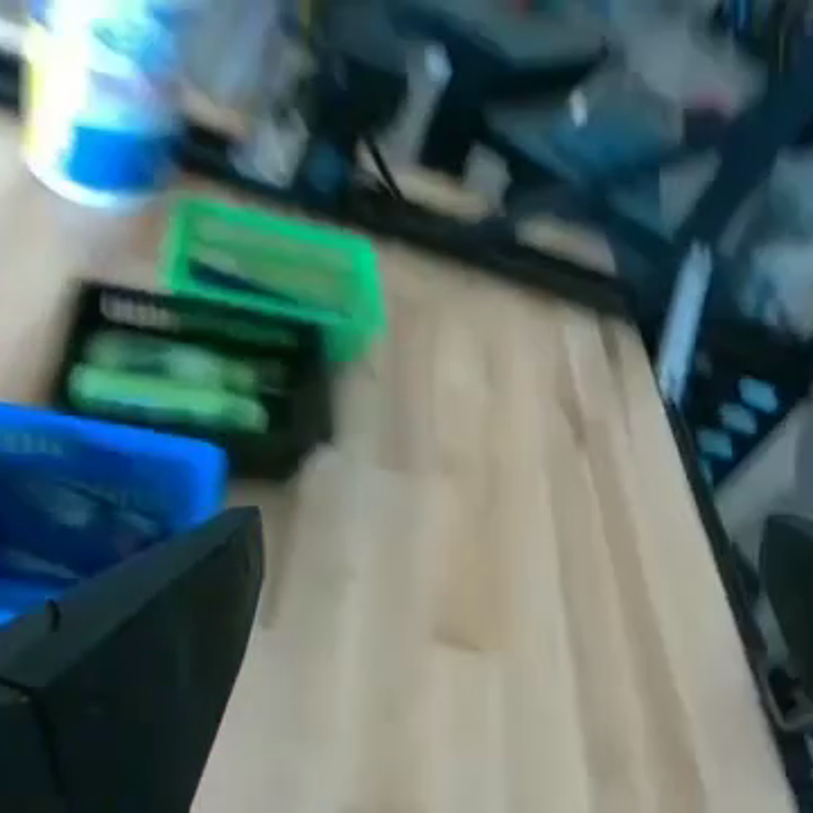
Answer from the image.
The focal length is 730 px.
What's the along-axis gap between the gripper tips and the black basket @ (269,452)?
roughly 12.0 inches
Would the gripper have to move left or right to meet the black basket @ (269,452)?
left
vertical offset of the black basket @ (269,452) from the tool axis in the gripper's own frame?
4.5 inches down
